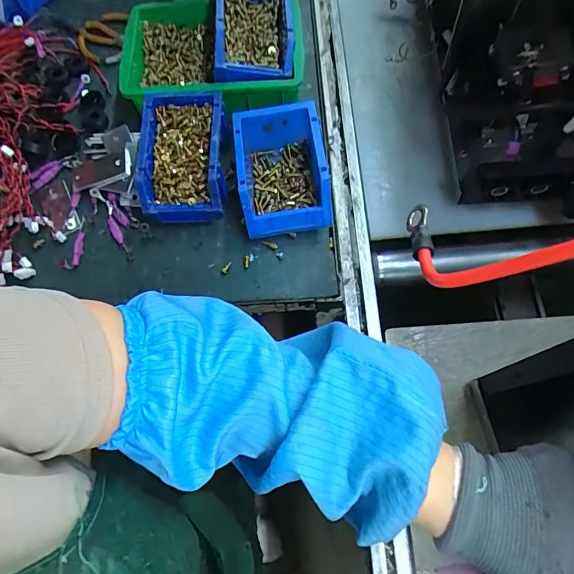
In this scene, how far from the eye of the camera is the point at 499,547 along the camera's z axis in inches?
9.23

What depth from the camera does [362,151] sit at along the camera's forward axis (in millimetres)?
615

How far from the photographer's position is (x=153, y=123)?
1.788 ft

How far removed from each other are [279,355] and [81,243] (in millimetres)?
408

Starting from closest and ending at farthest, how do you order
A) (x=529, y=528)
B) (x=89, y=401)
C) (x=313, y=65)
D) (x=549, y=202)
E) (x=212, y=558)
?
(x=89, y=401), (x=529, y=528), (x=212, y=558), (x=549, y=202), (x=313, y=65)

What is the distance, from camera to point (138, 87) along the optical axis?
54.7 cm

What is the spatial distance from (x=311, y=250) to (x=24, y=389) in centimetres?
39.3

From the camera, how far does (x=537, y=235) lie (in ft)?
1.792

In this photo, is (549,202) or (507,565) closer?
(507,565)

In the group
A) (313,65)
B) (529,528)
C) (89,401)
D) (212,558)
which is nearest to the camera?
(89,401)

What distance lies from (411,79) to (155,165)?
1.361ft

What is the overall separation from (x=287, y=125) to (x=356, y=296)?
0.247m

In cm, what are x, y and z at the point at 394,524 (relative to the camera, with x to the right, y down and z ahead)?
(6.2, 13.7, 23.6)

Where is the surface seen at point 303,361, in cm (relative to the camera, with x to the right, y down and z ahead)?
(1.1, 5.0, 27.6)

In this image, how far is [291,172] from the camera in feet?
1.836

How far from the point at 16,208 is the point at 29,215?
1.8 centimetres

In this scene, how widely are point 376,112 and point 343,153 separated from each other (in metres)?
0.091

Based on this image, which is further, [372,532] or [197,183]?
[197,183]

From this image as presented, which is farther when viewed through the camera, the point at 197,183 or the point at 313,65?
the point at 313,65

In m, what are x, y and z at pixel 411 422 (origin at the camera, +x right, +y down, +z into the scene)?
(0.072, 0.078, 0.238)

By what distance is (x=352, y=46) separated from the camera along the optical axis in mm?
701

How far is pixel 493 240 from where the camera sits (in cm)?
55.8

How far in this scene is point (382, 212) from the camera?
57.3cm
